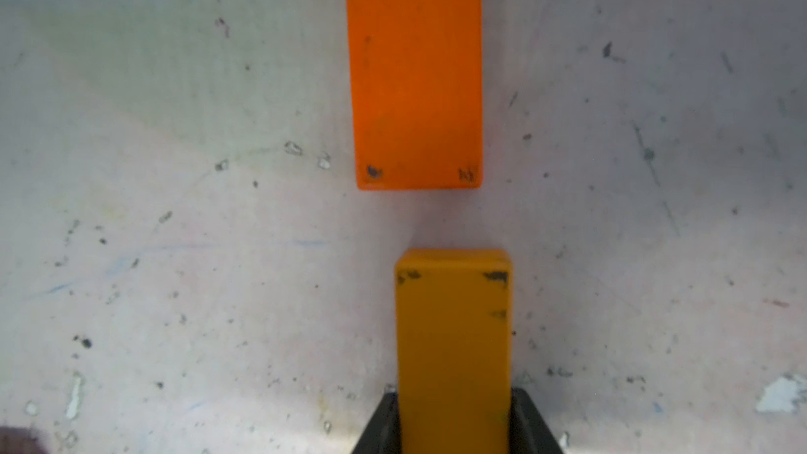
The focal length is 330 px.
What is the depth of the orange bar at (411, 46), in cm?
7.1
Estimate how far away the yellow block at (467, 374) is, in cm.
7.7
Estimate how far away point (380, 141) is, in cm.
7.4
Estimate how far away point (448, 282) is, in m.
0.077
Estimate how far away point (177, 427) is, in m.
0.107
